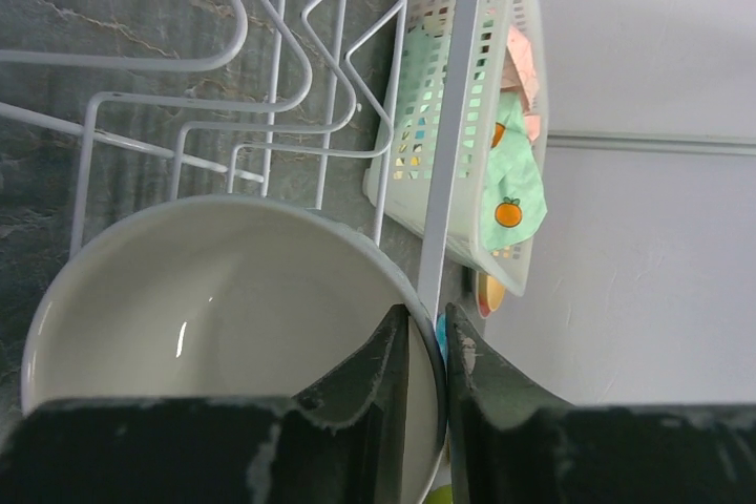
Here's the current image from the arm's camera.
Q: What is the Euclidean distance from the gripper fingertips to the white bowl located at (x=222, y=303)? Report lengths in cm. Roughly is fine.
A: 7 centimeters
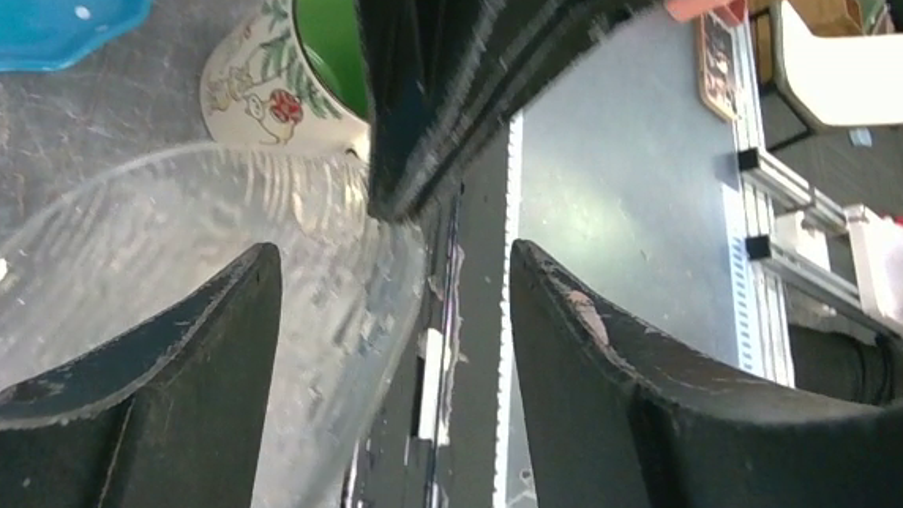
Q: What is the Euclidean distance from the gripper fingertips to the green-lined mug located at (x=275, y=79)? Report lengths in cm. Roughly is fine.
A: 21 centimeters
